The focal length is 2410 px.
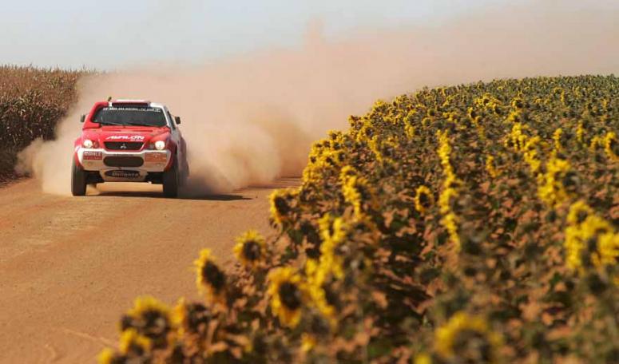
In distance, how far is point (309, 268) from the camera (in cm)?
1234

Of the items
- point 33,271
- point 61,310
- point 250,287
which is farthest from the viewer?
point 33,271

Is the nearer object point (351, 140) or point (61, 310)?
point (61, 310)

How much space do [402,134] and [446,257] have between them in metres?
15.0

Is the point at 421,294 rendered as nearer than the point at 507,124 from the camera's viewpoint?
Yes

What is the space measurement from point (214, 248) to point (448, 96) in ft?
84.0

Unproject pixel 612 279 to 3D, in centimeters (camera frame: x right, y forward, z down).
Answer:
(139, 1105, 45)

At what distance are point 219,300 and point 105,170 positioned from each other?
27734 millimetres

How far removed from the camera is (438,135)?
26.7 meters

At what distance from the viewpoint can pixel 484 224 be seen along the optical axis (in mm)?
16766

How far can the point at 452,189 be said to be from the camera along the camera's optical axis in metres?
16.8

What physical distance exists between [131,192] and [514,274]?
3020cm

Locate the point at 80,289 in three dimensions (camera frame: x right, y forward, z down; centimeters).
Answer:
(-238, 2500, 112)

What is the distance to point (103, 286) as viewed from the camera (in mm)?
25109

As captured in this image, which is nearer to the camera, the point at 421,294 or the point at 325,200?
the point at 421,294

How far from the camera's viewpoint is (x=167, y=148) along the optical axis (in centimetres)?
4056

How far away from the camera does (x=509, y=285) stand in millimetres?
13523

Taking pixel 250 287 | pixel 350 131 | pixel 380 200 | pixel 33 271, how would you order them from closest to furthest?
pixel 250 287 < pixel 380 200 < pixel 33 271 < pixel 350 131

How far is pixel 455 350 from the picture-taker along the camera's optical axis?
807cm

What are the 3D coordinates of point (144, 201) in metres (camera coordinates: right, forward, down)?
(-2.75, 39.97, 0.32)

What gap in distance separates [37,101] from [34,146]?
7.82 metres

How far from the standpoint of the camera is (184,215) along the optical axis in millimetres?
35875

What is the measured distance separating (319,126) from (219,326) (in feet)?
183
